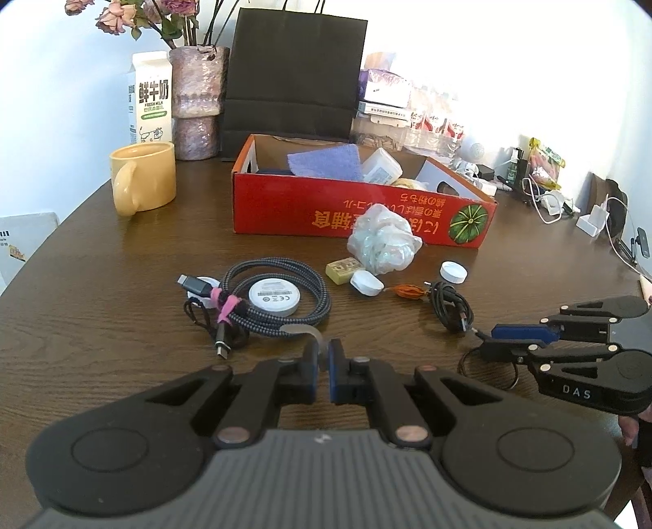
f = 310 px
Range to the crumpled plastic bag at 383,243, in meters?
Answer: 0.268 meters
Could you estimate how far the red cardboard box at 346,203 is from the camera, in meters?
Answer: 0.322 meters
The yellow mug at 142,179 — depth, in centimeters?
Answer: 32.5 centimeters
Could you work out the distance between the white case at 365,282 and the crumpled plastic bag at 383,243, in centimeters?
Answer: 3.9 centimeters
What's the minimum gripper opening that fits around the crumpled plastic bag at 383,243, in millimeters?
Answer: 65 millimeters
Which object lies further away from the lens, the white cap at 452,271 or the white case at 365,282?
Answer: The white cap
